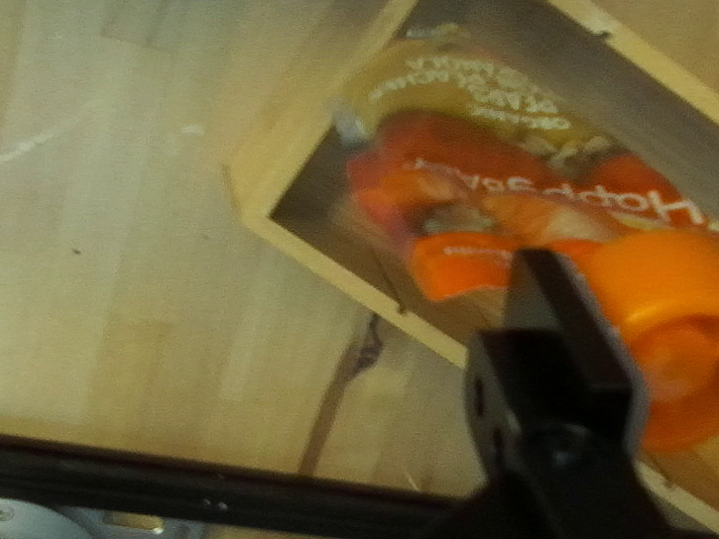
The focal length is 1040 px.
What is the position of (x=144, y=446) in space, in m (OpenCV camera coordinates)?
(-0.098, 0.080, 0.463)

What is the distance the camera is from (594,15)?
0.351 metres

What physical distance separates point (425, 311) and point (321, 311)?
74mm

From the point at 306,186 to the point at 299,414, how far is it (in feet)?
0.384

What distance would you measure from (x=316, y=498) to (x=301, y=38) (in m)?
0.212

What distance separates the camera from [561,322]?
0.504ft

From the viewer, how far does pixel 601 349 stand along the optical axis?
0.145 m

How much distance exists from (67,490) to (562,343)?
0.348 meters

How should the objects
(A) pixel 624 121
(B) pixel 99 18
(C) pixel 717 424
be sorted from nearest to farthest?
(C) pixel 717 424 < (B) pixel 99 18 < (A) pixel 624 121

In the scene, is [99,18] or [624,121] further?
[624,121]

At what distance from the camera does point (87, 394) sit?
444 millimetres

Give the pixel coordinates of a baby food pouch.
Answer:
[483, 173]

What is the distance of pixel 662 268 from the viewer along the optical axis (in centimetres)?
16.2

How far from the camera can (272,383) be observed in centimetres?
46.4

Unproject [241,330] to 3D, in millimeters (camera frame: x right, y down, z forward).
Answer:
(-52, 27, 449)

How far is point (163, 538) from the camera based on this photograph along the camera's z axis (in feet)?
1.569

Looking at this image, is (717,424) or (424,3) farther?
(424,3)

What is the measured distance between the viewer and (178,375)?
45.0 cm
